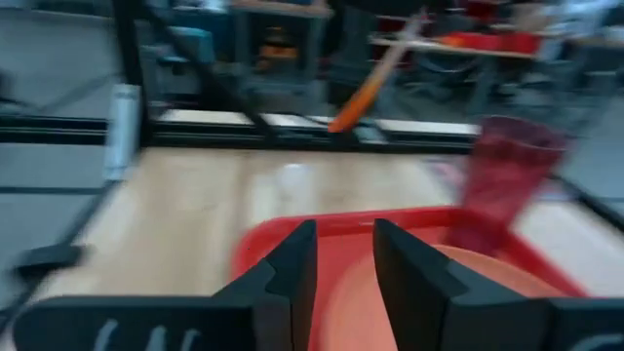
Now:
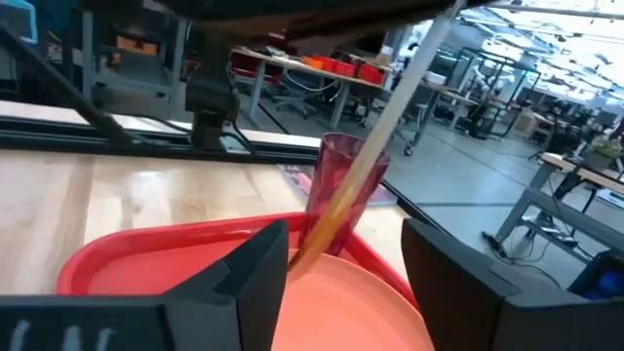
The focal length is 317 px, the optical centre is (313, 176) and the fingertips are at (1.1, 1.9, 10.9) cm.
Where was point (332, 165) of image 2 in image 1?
[495, 154]
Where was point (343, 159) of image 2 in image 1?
[510, 147]
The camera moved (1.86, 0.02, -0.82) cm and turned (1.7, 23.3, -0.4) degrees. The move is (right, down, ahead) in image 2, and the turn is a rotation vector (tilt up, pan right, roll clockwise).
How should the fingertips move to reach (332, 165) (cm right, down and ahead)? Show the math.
Same point in image 1: (495, 154)
Lens distortion: small
With the camera's turn undone = (495, 154) rotated by (-1.7, -23.3, 0.4) degrees = (349, 166)
Disparity in x = 349 − 332 = 17 px
Pixels from centre = 349 − 313 = 36 px
Depth = (focal length × move right − pixels from centre × move ahead) / disparity = (317 × 1.86 − 36 × (-0.82)) / 17 = (589.62 − (-29.52)) / 17 = 619.14 / 17 = 36.4 cm
Right of the camera = (x − centre x) × depth / focal length = (332 − 313) × 36.4 / 317 = 2.2 cm
Down from the camera = (y − centre y) × depth / focal length = (165 − 176) × 36.4 / 317 = -1.3 cm
Offset = (right, down, depth) − fingertips = (2.2, -1.3, 36.4) − (1.1, 1.9, 10.9) = (1.1, -3.2, 25.5) cm
Between the fingers? no
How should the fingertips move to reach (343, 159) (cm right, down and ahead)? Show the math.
Same point in image 1: (510, 147)
Lens distortion: small, but the parallax is too slight for a reliable depth
Depth ≈ 35.6 cm
Right of the camera = (x − centre x) × depth / focal length = (343 − 313) × 35.6 / 317 = 3.4 cm
Down from the camera = (y − centre y) × depth / focal length = (159 − 176) × 35.6 / 317 = -1.9 cm
Offset = (right, down, depth) − fingertips = (3.4, -1.9, 35.6) − (1.1, 1.9, 10.9) = (2.3, -3.8, 24.7) cm
Between the fingers? no
